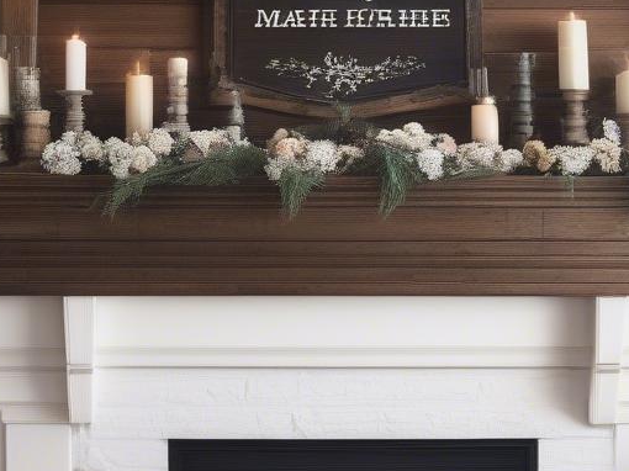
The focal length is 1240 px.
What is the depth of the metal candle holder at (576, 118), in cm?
321.1
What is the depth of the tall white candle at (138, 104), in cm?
321.5
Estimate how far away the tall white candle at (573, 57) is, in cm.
319.3
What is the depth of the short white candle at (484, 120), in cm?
320.3
